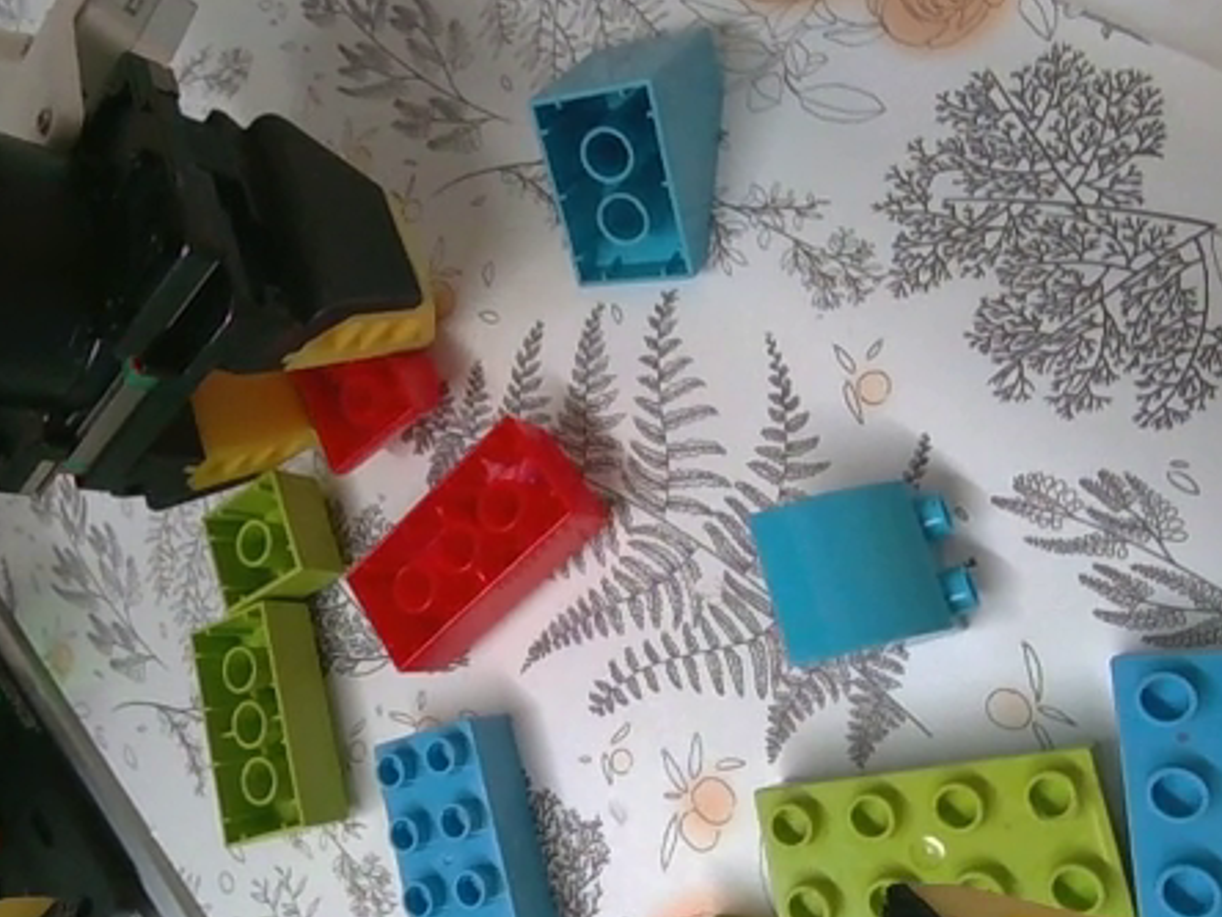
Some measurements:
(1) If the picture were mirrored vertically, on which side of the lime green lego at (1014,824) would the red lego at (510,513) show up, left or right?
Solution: left
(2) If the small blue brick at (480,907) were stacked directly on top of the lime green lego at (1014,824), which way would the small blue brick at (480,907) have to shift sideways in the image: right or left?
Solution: right
